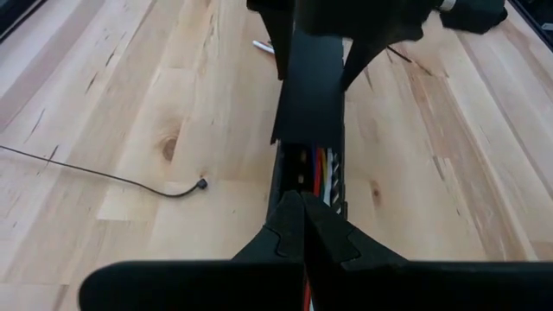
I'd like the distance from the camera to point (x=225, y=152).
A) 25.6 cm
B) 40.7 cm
A
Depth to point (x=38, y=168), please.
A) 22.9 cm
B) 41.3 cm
A
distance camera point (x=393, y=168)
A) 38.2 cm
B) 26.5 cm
B
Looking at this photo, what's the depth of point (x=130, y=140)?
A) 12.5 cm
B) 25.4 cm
B
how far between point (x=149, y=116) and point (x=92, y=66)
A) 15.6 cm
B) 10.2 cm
B
